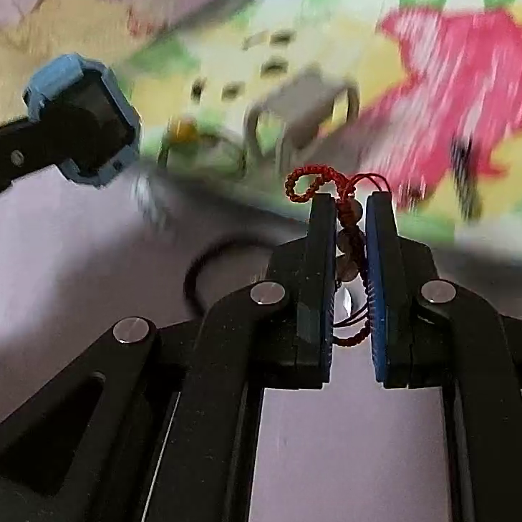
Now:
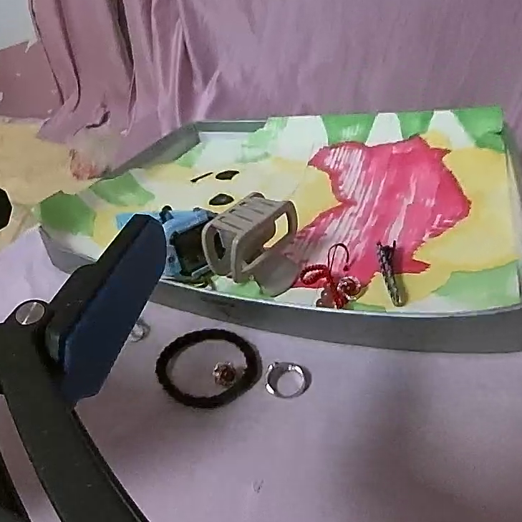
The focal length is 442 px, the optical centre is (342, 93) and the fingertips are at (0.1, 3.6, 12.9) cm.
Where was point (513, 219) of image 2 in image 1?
out of view
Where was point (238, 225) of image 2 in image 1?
[286, 114]
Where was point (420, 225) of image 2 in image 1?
[501, 115]
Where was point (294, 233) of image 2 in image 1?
[354, 117]
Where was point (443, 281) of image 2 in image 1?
out of view
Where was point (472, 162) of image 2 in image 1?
out of view
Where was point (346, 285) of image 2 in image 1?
[410, 186]
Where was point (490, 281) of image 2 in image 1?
out of view
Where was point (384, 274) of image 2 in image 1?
[456, 176]
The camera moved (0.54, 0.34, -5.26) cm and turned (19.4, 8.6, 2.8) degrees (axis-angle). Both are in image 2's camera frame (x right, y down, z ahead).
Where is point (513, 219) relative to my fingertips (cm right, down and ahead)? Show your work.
Match in image 1: out of view, so can't triangulate
Estimated depth: about 28.8 cm
Right of the camera: about 12.2 cm
Down from the camera: about 8.9 cm
Offset = (right, down, depth) - fingertips = (12.2, 8.9, 28.8) - (0.1, 3.6, 12.9) = (12.1, 5.3, 15.9) cm
Is that point where the fingertips would close? no
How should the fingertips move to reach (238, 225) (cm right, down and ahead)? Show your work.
Match in image 1: (286, 114)
Lens distortion: too large to triangulate
Estimated depth: about 24.3 cm
Right of the camera: about -6.0 cm
Down from the camera: about 7.7 cm
Offset = (right, down, depth) - fingertips = (-6.0, 7.7, 24.3) - (0.1, 3.6, 12.9) = (-6.1, 4.1, 11.4) cm
Is that point where the fingertips would close? no
